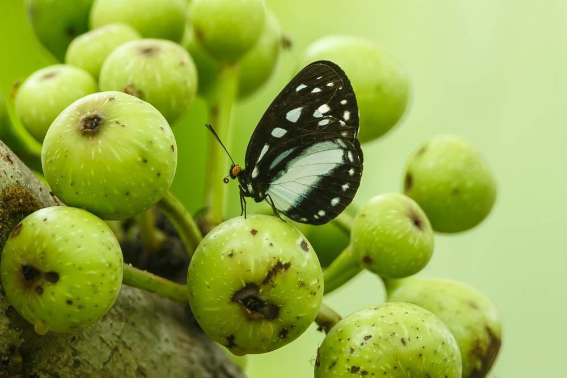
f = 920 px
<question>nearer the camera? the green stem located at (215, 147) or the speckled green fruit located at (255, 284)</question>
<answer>the speckled green fruit</answer>
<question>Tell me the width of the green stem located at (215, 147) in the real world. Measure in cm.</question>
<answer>0.6 cm</answer>
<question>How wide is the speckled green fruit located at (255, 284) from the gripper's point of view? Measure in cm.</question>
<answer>3.1 cm</answer>
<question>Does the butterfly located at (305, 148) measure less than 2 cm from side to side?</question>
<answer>no</answer>
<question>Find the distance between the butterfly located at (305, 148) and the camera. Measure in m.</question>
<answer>0.215 m</answer>
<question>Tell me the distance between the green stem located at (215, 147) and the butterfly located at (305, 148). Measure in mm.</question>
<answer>72 mm</answer>
